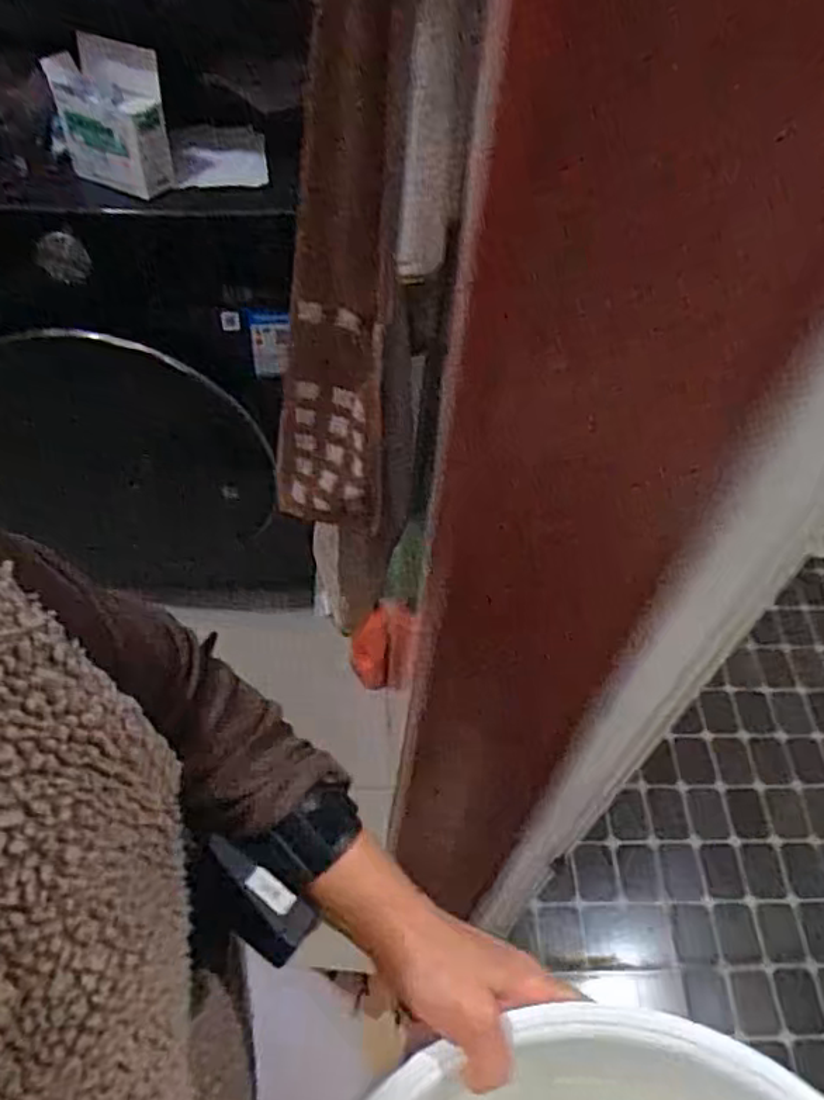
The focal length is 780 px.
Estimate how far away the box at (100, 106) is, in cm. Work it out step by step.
Endpoints: (92, 34), (119, 192)
Real size ≈ 18.0 cm
Apparent size = √((119 - 92)² + (192 - 34)²) = 160 px
Distance = focal length × real size / apparent size = 780 × 18.0 / 160 = 87.8 cm
